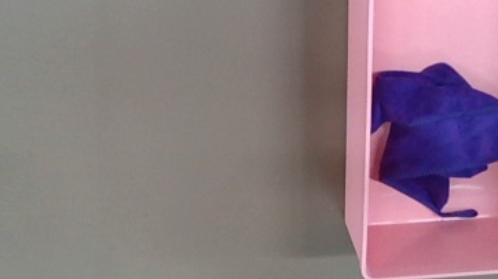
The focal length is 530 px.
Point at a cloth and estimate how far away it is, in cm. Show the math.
Position in the image: (451, 129)
Edge pixels: (397, 188), (466, 82)
Size in the image = √((466 - 397)² + (188 - 82)²) = 126 px
Physical size ≈ 13.9 cm
Distance from the camera = focal length × physical size / size in the image = 530 × 13.9 / 126 = 58.5 cm
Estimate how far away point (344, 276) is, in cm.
66.2
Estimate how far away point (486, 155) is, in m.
0.586
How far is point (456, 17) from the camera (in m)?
0.574
